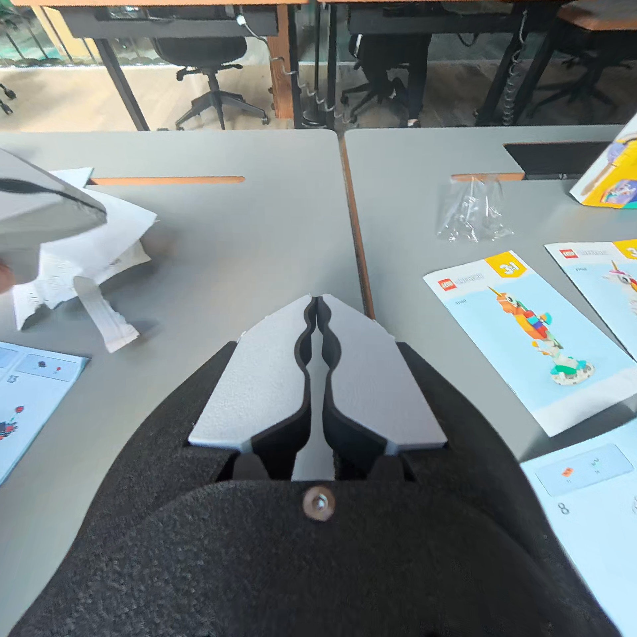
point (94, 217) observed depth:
0.148 m
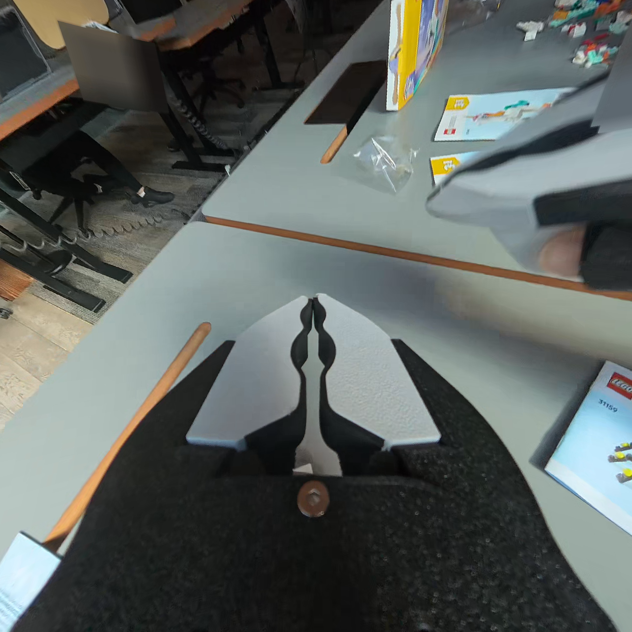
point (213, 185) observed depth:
1.861 m
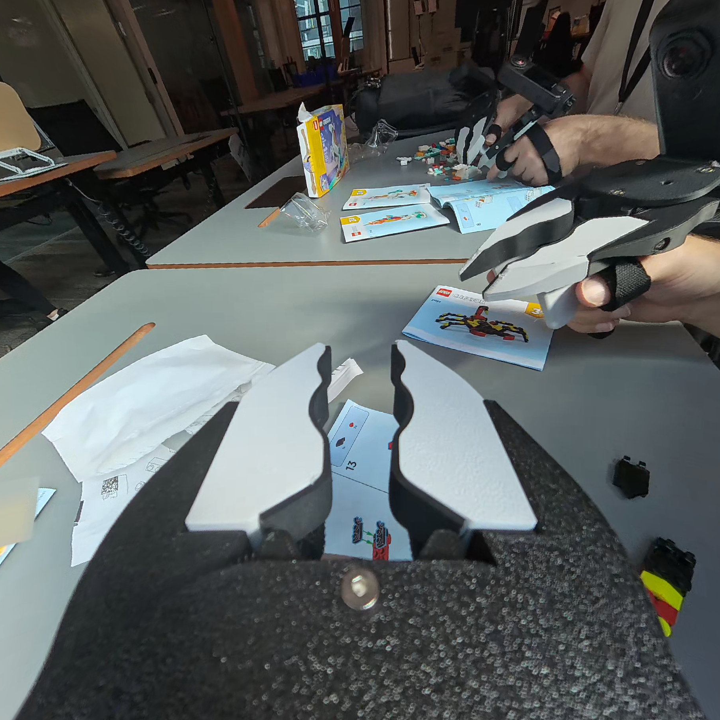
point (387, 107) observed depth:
1.048 m
